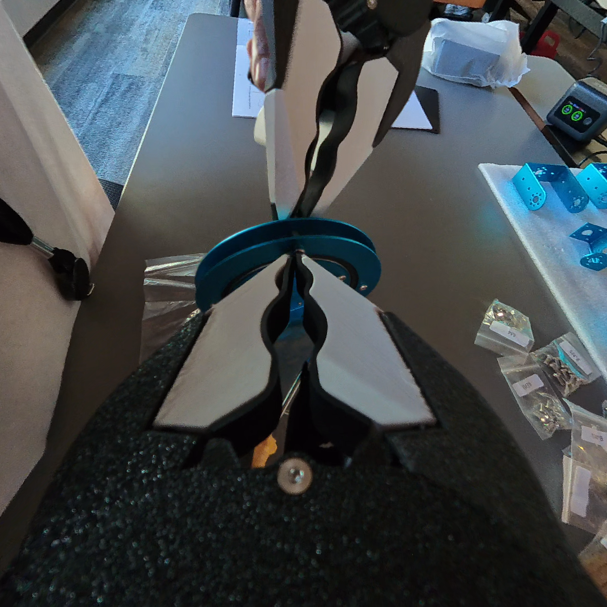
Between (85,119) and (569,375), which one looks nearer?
(569,375)

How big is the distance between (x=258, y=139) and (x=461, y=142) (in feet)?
1.249

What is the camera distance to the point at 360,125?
5.92 inches

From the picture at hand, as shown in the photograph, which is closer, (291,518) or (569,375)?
(291,518)

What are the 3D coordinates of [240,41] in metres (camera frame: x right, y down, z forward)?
(-0.107, -0.445, 0.473)

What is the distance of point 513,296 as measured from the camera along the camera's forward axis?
0.298 metres

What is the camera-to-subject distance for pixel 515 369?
0.258m

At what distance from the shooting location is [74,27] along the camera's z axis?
1850mm

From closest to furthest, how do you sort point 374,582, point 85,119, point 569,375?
1. point 374,582
2. point 569,375
3. point 85,119

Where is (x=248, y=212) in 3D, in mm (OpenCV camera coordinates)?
(-58, -98, 305)

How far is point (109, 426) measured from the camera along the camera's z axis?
64mm

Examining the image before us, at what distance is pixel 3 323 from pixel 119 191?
35.4 cm

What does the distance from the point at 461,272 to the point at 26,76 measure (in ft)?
1.276

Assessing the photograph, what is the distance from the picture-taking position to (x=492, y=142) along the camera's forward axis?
0.427 metres

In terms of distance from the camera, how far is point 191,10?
2176mm

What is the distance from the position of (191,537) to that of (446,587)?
3.6 cm

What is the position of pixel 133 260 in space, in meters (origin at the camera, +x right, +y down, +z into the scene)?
(-0.152, -0.040, 0.260)

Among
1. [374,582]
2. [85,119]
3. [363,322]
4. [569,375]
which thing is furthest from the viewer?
[85,119]

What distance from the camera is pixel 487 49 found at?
1.528ft

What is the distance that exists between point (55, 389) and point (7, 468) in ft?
0.161

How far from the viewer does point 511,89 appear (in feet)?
1.703

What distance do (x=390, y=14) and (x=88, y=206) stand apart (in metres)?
0.264

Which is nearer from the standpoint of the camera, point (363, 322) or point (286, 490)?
point (286, 490)
